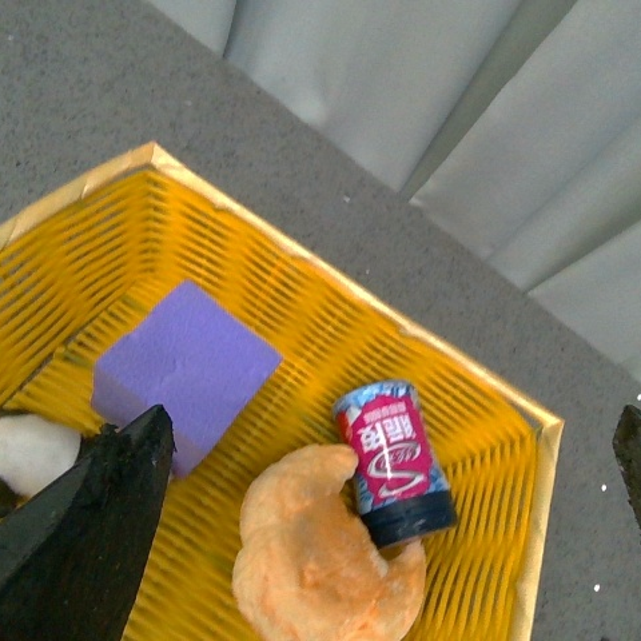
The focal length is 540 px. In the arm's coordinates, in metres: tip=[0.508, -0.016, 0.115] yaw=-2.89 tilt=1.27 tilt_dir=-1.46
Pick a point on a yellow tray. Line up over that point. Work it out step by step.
Yellow tray: pixel (500, 401)
Going straight down, the gripper lands at: (177, 626)
Offset right in the picture ≈ 0.141 m
Offset up in the picture ≈ 0.112 m
Picture right, in the arm's axes = (cos(yaw), sin(yaw)) = (cos(-2.89), sin(-2.89)) = (-0.969, -0.249)
Picture up, in the arm's axes = (-sin(yaw), cos(yaw)) = (0.249, -0.969)
Move = offset right · picture right + offset up · picture up = 0.141 · (-0.969, -0.249) + 0.112 · (0.249, -0.969) = (-0.109, -0.144) m
Goal = tip + move = (0.508, -0.016) + (-0.109, -0.144) = (0.399, -0.160) m
Length of the move = √((-0.109)² + (-0.144)²) = 0.181 m
Lined up before moving (within 0.02 m)? 0.181 ≥ 0.02, so no
